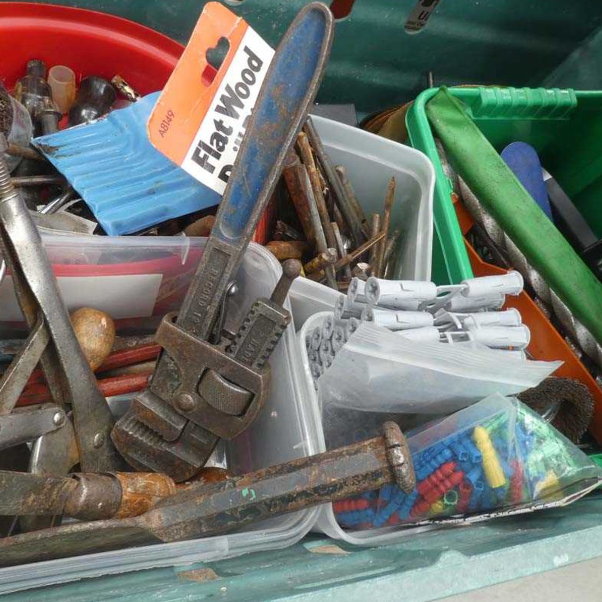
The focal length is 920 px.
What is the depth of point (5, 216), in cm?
51.2
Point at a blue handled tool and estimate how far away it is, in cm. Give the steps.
Position in the image: (190, 358)
Edge pixels: (171, 475), (314, 2)
Size in pixels = √((314 − 171)² + (475 − 2)²) = 494 px
Real size ≈ 29.5 cm
Depth = focal length × real size ÷ size in pixels = 920 × 29.5 ÷ 494 = 54.9 cm
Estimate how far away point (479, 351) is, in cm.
55.8
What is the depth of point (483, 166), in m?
0.73
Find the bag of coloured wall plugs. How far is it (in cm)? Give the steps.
Position in the image: (478, 471)
Edge pixels: (333, 504), (577, 449)
Size in pixels = √((577 − 333)² + (504 − 449)²) = 250 px
Real size ≈ 15.6 cm
Depth = focal length × real size ÷ size in pixels = 920 × 15.6 ÷ 250 = 57.4 cm
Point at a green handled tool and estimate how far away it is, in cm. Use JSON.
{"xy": [543, 242], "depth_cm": 70.7}
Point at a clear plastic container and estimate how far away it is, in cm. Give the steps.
Position in the image: (321, 445)
Edge pixels: (291, 288), (365, 544)
Size in pixels = √((365 − 291)² + (544 − 288)²) = 266 px
Real size ≈ 16.3 cm
Depth = focal length × real size ÷ size in pixels = 920 × 16.3 ÷ 266 = 56.4 cm
